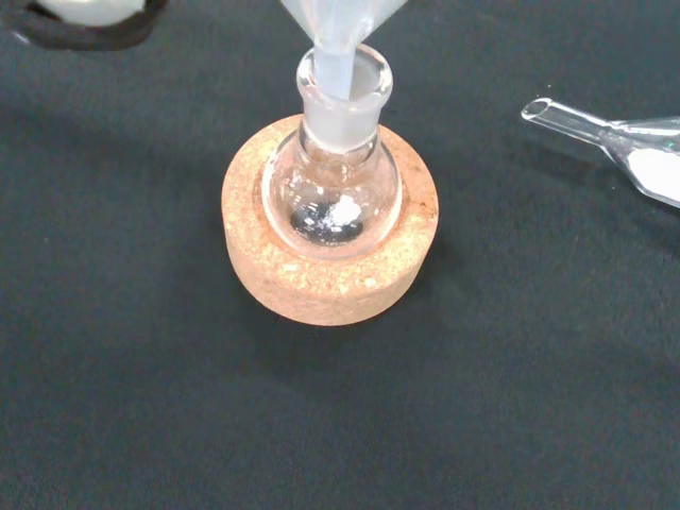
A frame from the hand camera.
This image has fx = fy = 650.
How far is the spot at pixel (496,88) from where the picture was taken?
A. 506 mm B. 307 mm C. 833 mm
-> B
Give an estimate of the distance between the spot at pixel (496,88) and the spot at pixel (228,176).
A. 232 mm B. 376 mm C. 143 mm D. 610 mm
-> C
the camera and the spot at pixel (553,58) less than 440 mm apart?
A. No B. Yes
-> B
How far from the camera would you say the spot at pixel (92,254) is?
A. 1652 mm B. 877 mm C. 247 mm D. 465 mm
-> C
